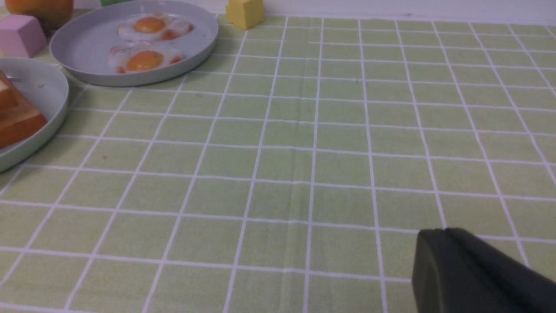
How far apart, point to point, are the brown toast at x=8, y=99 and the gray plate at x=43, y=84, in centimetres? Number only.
9.7

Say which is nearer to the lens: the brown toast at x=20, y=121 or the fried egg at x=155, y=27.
brown toast

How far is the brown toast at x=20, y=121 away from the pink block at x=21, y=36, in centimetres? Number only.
16.1

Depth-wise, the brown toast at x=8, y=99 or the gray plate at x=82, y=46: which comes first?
brown toast

